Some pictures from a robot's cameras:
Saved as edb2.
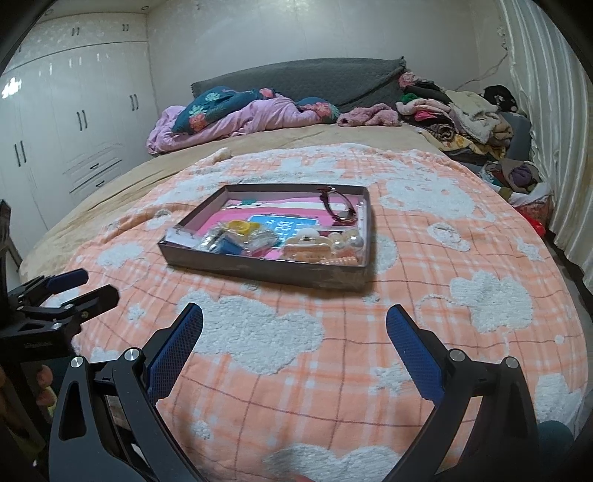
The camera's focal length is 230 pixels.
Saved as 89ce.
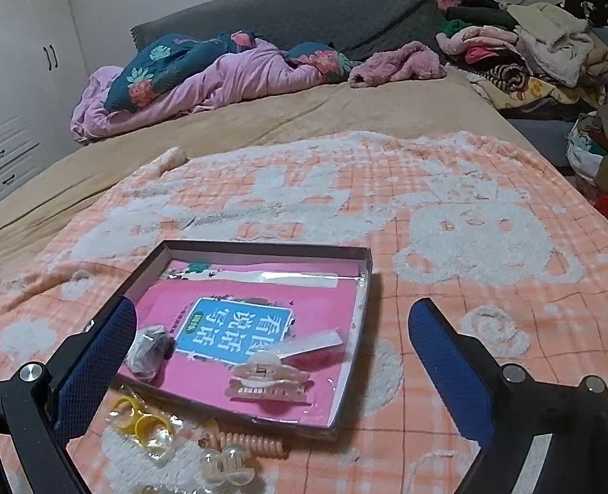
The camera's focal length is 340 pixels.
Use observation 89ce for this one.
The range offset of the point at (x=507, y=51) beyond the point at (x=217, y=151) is 23.3 centimetres.
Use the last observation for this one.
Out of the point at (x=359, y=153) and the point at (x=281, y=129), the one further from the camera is the point at (x=281, y=129).
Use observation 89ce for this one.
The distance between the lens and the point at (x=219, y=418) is 26.5 centimetres.
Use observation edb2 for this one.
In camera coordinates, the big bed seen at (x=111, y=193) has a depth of 85.0 centimetres.
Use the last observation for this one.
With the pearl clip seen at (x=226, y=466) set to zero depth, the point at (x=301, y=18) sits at 147.0 centimetres.
